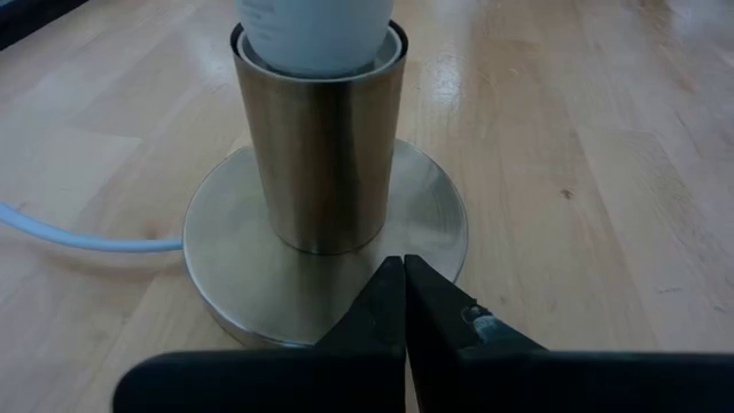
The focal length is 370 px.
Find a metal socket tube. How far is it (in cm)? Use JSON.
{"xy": [322, 121], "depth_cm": 8.4}
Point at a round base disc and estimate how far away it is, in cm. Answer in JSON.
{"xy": [279, 291], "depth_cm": 11.5}
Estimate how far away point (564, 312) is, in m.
0.129
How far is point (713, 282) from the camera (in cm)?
14.0
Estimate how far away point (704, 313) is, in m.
0.132
